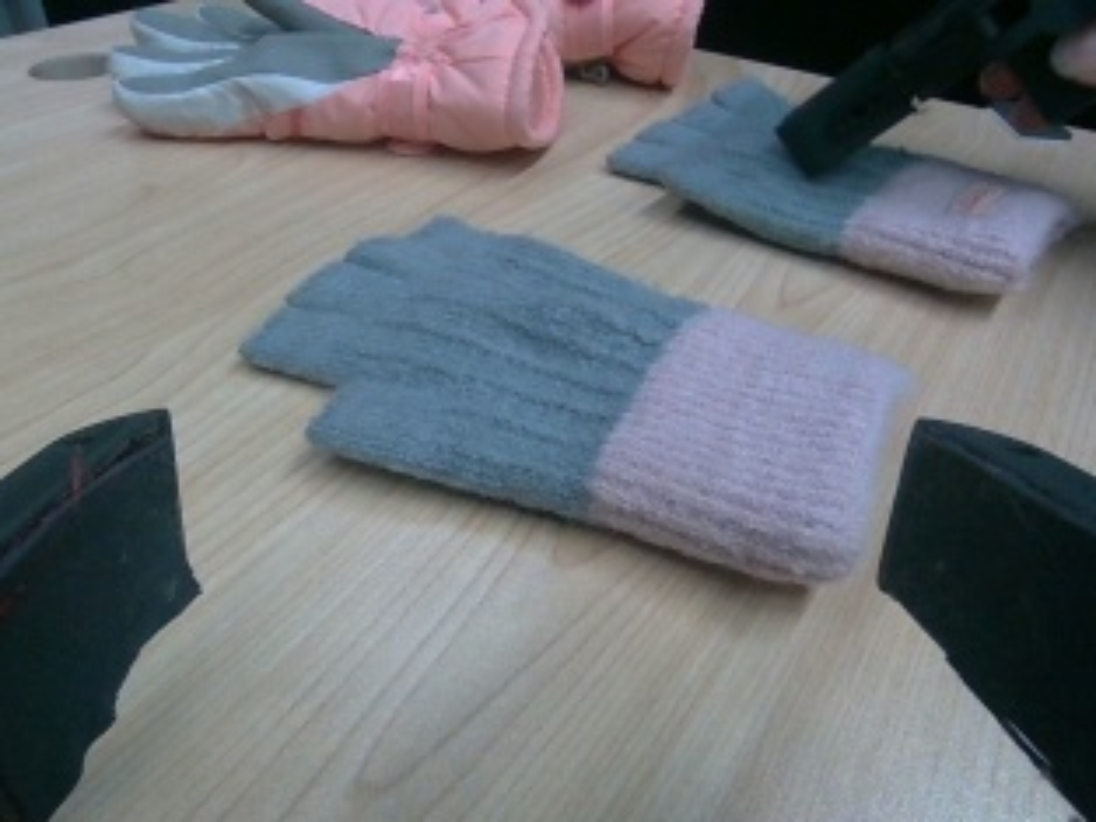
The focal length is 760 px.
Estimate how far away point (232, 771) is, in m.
0.125
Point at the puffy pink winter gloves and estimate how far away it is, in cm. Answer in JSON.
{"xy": [418, 68], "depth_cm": 29.8}
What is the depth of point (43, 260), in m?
0.252
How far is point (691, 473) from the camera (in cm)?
15.6
